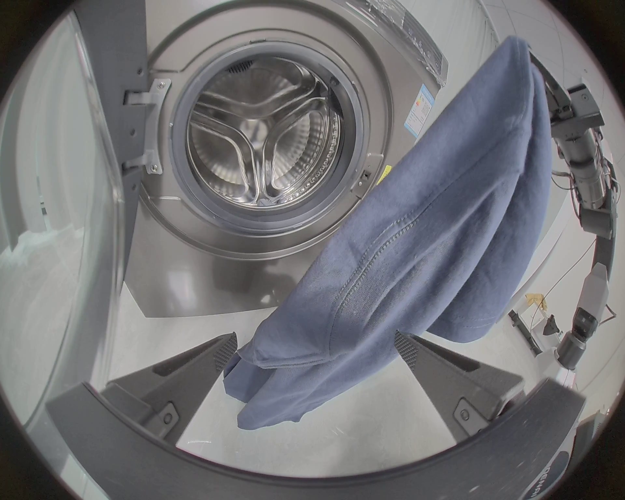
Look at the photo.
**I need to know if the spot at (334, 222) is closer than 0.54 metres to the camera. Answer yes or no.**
Yes

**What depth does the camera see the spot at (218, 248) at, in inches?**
Maybe 11.8 inches.

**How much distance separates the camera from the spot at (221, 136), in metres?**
It's about 0.389 metres away.

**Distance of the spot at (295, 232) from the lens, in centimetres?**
It's about 35.9 centimetres away.

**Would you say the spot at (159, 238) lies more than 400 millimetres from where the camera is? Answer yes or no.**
No

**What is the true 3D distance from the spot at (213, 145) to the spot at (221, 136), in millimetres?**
approx 35 millimetres

